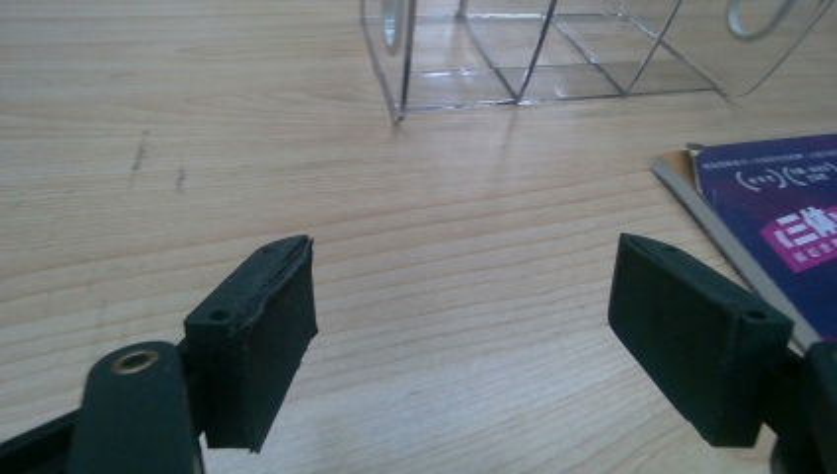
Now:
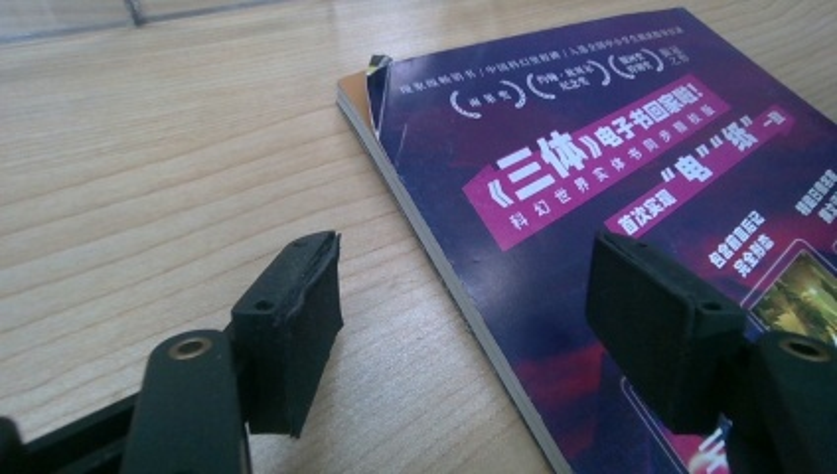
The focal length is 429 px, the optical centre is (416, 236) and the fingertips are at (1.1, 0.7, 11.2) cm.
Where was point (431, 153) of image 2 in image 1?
[734, 207]
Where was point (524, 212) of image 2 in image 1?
[802, 252]
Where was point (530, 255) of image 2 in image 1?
[812, 280]
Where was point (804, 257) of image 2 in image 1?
out of view
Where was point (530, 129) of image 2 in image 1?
[793, 202]
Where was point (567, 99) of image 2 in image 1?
[814, 187]
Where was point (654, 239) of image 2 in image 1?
out of view
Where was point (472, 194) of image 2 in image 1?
[766, 236]
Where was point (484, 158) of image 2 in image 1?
[768, 216]
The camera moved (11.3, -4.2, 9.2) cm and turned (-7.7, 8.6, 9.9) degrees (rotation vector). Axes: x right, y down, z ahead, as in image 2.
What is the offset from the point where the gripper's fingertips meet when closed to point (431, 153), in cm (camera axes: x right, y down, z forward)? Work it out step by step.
In image 1: (734, 207)
Lens distortion: small
With the camera's turn undone = (734, 207) rotated by (7.7, -8.6, -9.9) degrees = (637, 108)
Shift in x = 637 − 431 = 206 px
Pixels from centre = 637 − 416 = 221 px
Depth = (focal length × move right − pixels from centre × move ahead) ÷ shift = (429 × 11.3 − 221 × 9.2) ÷ 206 = (4847.7 − 2033.2) ÷ 206 = 2814.5 ÷ 206 = 13.7 cm
Right of the camera = (x − centre x) × depth ÷ focal length = (431 − 416) × 13.7 ÷ 429 = 0.5 cm
Down from the camera = (y − centre y) × depth ÷ focal length = (153 − 236) × 13.7 ÷ 429 = -2.7 cm
From the fingertips = (right, down, depth) − fingertips = (0.5, -2.7, 13.7) − (1.1, 0.7, 11.2) = (-0.6, -3.4, 2.5) cm
Would closing now pinch that exact spot? no
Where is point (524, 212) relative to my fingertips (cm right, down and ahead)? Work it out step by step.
In image 1: (802, 252)
Lens distortion: small
With the camera's turn undone = (802, 252) rotated by (7.7, -8.6, -9.9) degrees = (696, 141)
Shift in x = 696 − 524 = 172 px
Pixels from centre = 696 − 416 = 280 px
Depth = (focal length × move right − pixels from centre × move ahead) ÷ shift = (429 × 11.3 − 280 × 9.2) ÷ 172 = (4847.7 − 2576) ÷ 172 = 2271.7 ÷ 172 = 13.2 cm
Right of the camera = (x − centre x) × depth ÷ focal length = (524 − 416) × 13.2 ÷ 429 = 3.3 cm
Down from the camera = (y − centre y) × depth ÷ focal length = (212 − 236) × 13.2 ÷ 429 = -0.7 cm
From the fingertips = (right, down, depth) − fingertips = (3.3, -0.7, 13.2) − (1.1, 0.7, 11.2) = (2.2, -1.4, 2.0) cm
Would closing now pinch that exact spot? no
